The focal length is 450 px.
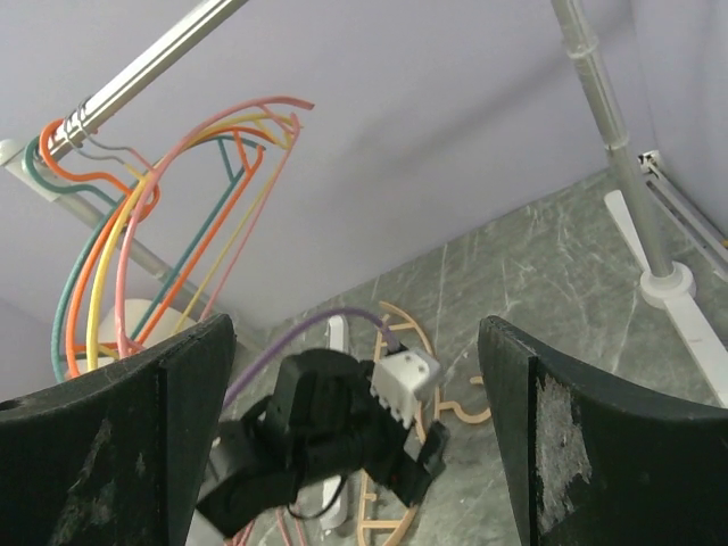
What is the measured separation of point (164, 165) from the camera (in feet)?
1.48

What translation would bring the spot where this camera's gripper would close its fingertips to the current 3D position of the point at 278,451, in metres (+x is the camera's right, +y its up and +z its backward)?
(-0.077, -0.136, -0.227)

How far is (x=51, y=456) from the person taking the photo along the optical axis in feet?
0.21

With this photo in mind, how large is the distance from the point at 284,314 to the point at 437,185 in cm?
44.0

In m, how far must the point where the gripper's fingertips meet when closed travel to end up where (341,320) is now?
0.71

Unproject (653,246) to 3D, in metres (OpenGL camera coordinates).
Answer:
(0.319, 0.027, -0.504)

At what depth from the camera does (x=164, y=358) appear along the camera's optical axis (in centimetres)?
10.3

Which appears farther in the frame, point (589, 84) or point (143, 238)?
point (143, 238)

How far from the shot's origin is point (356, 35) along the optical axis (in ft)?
1.98

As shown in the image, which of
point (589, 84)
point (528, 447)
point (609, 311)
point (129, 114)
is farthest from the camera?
point (129, 114)

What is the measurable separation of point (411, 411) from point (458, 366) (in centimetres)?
25.0

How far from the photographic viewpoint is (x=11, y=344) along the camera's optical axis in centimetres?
87.3

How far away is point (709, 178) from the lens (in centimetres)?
58.0

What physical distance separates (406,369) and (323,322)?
1.579 ft

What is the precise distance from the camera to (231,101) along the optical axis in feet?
2.15

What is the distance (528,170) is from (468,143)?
0.399 feet

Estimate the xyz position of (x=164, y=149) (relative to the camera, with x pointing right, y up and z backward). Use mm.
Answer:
(-329, 190, -701)

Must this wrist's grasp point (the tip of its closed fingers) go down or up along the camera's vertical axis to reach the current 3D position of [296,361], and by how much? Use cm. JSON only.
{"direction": "down", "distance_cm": 6.4}

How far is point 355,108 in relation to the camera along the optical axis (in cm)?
67.4

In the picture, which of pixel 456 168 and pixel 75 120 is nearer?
pixel 75 120

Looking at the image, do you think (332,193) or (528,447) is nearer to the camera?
(528,447)

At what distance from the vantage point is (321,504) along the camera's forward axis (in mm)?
648

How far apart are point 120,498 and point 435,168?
718mm

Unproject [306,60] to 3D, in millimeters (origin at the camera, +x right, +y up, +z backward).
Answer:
(-92, 292, -622)

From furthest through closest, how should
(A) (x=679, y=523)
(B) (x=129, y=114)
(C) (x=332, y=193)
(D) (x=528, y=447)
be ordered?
(C) (x=332, y=193) → (B) (x=129, y=114) → (D) (x=528, y=447) → (A) (x=679, y=523)

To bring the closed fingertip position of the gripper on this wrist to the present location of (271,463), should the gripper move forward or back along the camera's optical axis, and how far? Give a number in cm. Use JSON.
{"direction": "forward", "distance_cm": 22.0}
